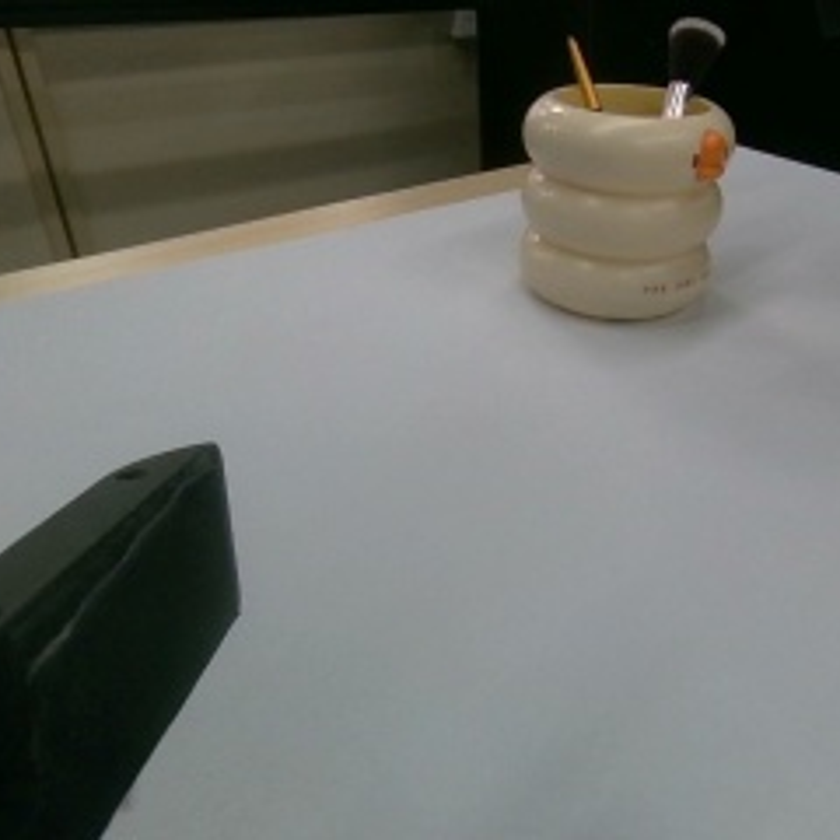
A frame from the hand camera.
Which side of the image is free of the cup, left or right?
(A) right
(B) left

B

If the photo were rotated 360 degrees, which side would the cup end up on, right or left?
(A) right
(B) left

A

